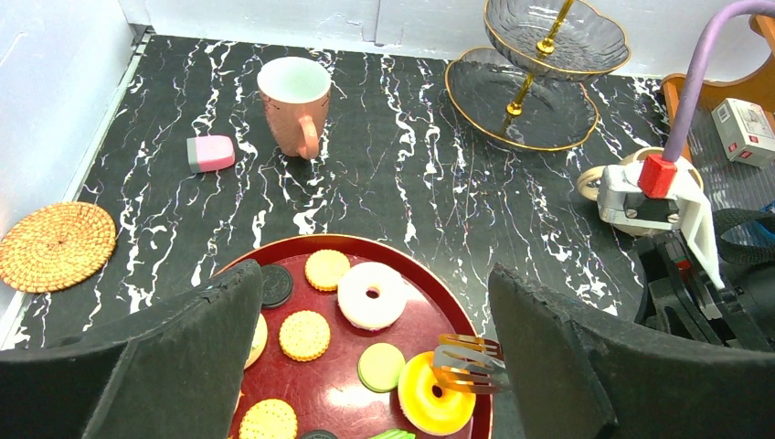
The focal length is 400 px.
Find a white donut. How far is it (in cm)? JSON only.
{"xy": [372, 287], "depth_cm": 40.3}
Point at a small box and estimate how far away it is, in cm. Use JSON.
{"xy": [741, 121], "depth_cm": 61.2}
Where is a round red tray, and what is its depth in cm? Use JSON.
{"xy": [318, 386], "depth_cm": 36.5}
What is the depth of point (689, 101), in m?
0.192
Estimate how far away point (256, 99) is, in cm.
56.8
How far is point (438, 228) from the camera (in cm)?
48.6
